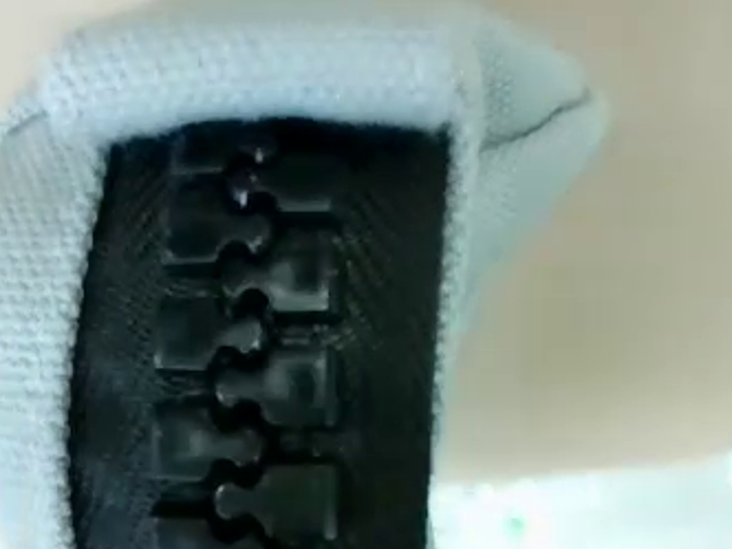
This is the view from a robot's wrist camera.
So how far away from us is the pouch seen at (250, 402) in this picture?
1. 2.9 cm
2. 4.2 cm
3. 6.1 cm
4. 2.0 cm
3
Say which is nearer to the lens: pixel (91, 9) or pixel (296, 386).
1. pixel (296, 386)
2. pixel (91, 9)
1
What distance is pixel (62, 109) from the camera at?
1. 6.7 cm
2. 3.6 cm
1
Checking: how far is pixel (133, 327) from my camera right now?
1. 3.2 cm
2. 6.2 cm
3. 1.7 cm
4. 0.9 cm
2
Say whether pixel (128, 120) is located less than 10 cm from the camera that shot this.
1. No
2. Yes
2
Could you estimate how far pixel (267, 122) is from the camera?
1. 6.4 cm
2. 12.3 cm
1
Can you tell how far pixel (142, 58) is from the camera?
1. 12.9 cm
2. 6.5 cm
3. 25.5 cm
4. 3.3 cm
2
